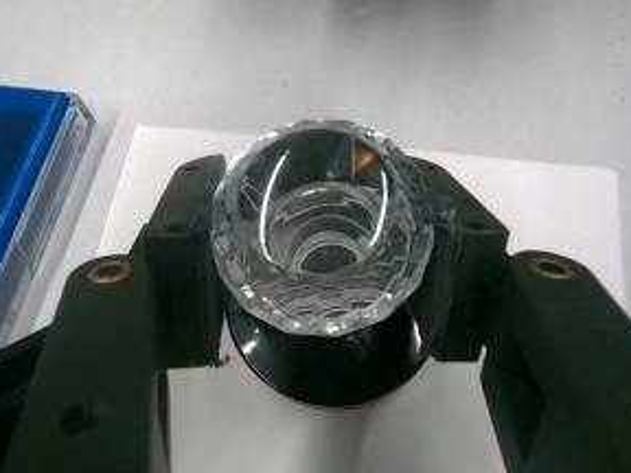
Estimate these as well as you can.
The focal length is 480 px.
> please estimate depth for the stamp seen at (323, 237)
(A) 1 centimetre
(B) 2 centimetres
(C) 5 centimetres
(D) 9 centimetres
D
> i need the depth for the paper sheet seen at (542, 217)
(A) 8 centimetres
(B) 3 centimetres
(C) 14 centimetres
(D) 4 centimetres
C
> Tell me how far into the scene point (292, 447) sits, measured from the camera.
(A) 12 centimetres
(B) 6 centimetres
A
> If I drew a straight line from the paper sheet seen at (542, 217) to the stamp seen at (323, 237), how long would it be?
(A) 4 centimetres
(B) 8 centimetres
B
